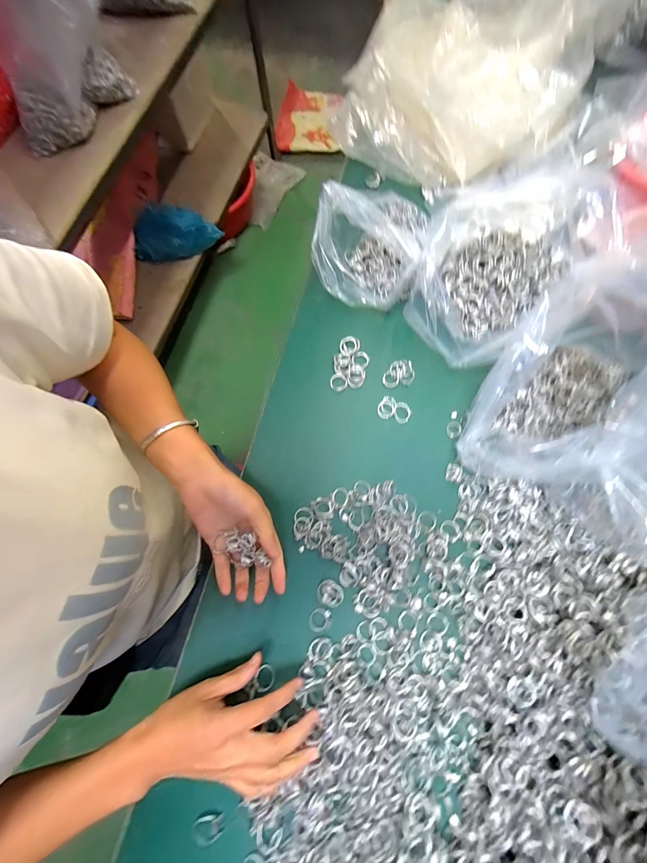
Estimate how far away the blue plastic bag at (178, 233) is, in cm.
103.8
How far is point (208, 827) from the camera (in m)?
0.291
